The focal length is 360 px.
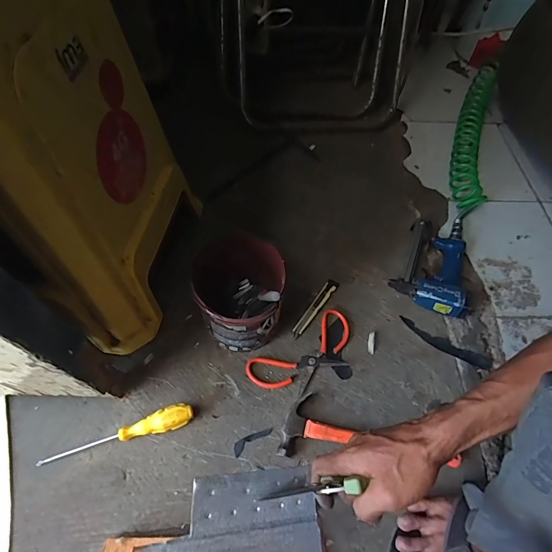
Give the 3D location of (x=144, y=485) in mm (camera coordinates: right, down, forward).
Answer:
(-188, 298, 512)

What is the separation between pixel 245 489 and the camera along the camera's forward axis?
0.31m

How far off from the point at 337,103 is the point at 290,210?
488 millimetres

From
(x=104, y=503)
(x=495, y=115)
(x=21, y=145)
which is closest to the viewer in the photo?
(x=21, y=145)

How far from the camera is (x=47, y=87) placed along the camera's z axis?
0.34 m

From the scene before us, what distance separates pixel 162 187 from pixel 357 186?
1.656ft

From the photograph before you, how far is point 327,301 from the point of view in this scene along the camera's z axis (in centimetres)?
67.7

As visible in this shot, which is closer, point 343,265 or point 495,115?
point 343,265

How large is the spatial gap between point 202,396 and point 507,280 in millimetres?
628

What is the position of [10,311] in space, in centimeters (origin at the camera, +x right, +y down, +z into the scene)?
(-24.7, 3.3, 33.5)

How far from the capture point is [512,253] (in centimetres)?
75.4

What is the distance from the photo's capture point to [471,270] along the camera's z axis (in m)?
0.73

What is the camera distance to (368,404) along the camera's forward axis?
581 millimetres

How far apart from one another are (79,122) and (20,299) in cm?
19.8

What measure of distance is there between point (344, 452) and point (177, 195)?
482 millimetres

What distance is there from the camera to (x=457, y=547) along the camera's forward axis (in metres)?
0.45

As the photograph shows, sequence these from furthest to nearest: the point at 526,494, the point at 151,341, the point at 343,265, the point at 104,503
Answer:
the point at 343,265
the point at 151,341
the point at 104,503
the point at 526,494

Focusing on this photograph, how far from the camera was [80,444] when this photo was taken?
53.4cm

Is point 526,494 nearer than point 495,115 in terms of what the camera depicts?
Yes

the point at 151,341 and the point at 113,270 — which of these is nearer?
the point at 113,270

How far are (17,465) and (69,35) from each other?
56.2cm

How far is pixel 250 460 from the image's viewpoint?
0.53 metres

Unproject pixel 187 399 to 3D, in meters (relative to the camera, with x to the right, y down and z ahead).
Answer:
(-0.142, 0.198, 0.577)
